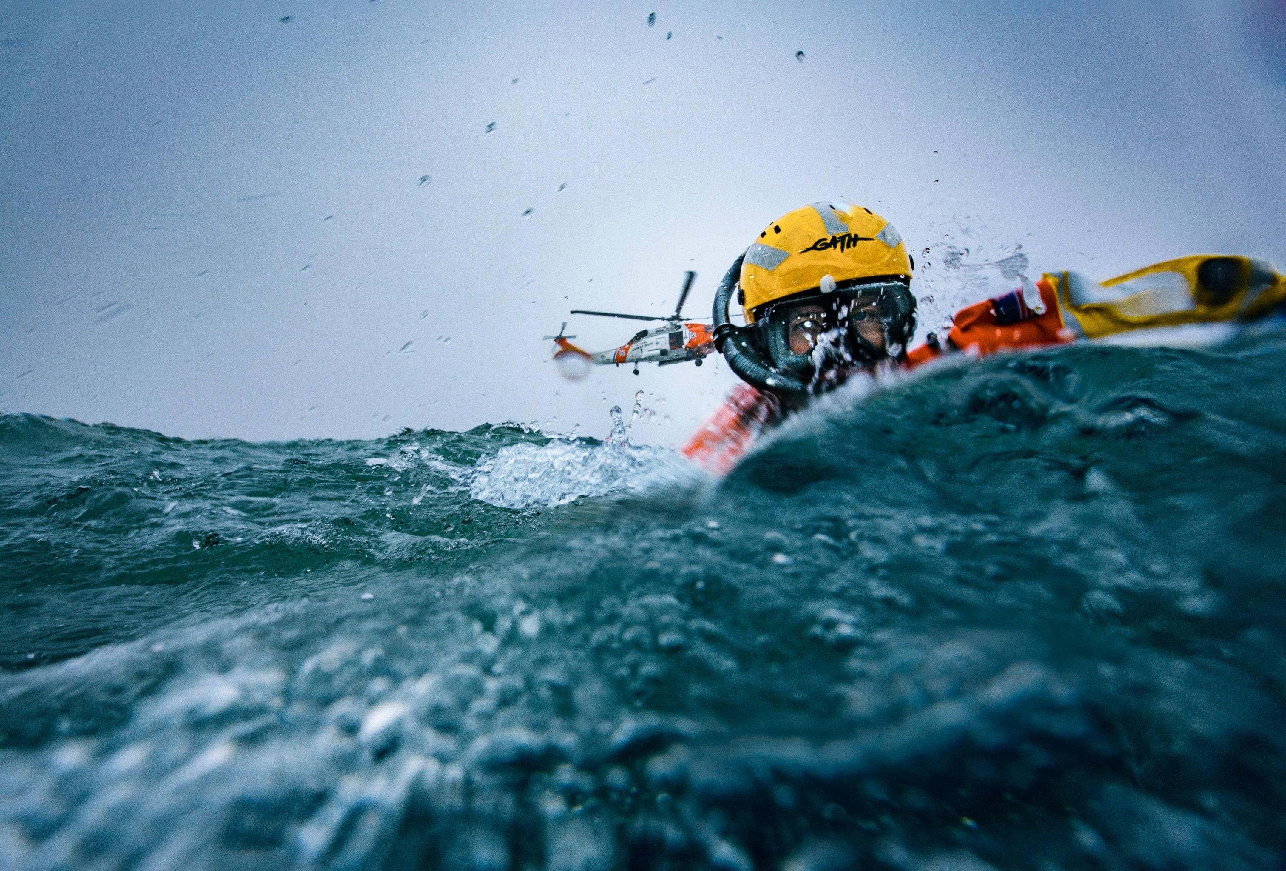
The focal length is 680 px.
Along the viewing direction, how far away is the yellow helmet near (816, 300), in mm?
It's 794 mm away.
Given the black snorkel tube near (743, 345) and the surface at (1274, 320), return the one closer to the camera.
I'd say the surface at (1274, 320).
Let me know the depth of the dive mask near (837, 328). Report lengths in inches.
Maybe 31.1 in.
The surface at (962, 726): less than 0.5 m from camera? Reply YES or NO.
YES
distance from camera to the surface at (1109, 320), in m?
0.662 m or so.
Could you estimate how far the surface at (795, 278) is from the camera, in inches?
31.2 in.
